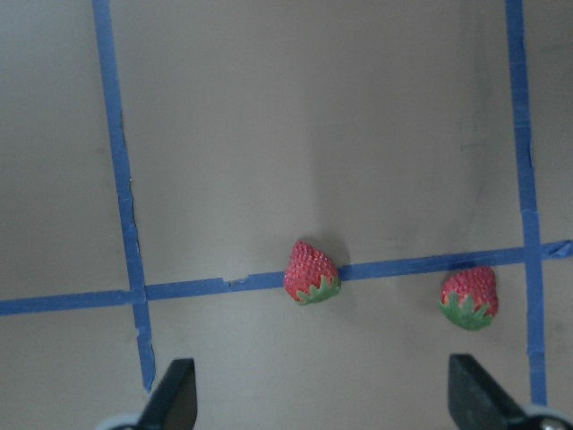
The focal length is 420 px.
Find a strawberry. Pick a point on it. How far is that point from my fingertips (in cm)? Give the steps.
Where the fingertips would meet: at (319, 366), depth: about 16.0 cm
Strawberry: at (311, 273), depth: about 22.9 cm
Forward = object depth - fingertip depth = 22.9 - 16.0 = 6.9 cm
Right of the fingertips: about 0.1 cm
Down from the fingertips: about -2.6 cm
Straight-line distance = sqrt(forward^2 + right^2 + down^2) = sqrt(6.9^2 + 0.1^2 + (-2.6)^2) = 7.4 cm
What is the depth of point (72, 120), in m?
0.253
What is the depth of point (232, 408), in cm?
26.6
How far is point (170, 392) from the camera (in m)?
0.121
